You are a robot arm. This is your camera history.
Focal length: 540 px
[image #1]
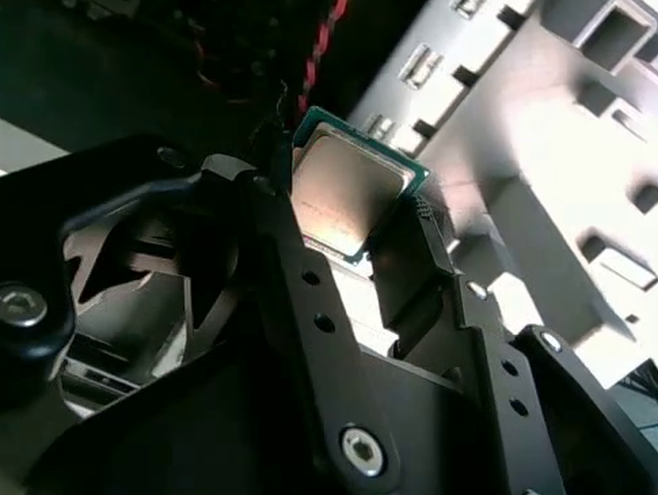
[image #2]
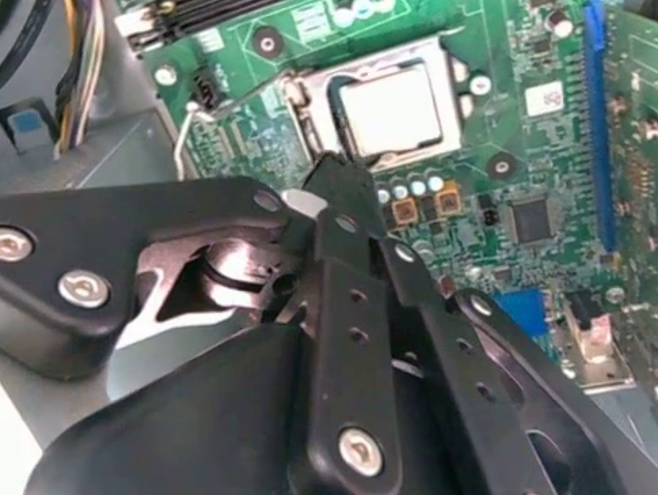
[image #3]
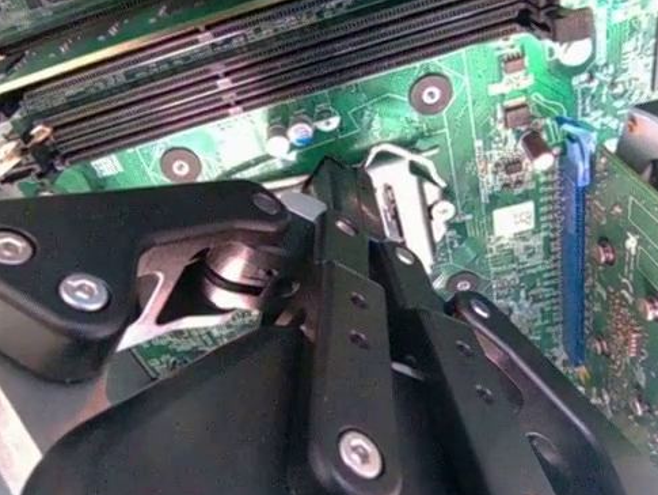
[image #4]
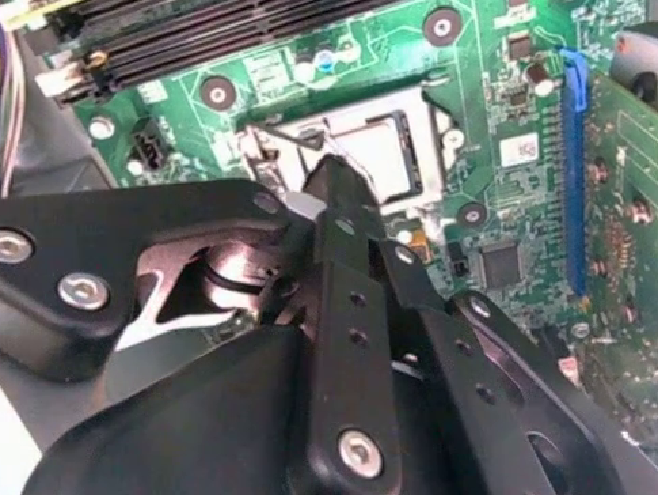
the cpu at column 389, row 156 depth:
0.19 m.
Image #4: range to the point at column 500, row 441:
0.08 m.
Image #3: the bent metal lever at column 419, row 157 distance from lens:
0.16 m.
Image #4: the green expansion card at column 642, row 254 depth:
0.16 m.
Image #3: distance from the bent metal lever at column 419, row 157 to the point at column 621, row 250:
0.06 m.
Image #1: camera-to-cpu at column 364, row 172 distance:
0.14 m.
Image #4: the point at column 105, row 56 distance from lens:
0.16 m.
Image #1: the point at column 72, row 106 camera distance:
0.19 m.
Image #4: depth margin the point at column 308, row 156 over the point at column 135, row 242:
0.11 m.
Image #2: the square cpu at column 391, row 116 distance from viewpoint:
0.21 m.
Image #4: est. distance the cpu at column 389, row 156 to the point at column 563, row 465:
0.12 m.
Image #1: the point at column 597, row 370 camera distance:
0.25 m.
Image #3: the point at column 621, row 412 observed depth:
0.19 m.
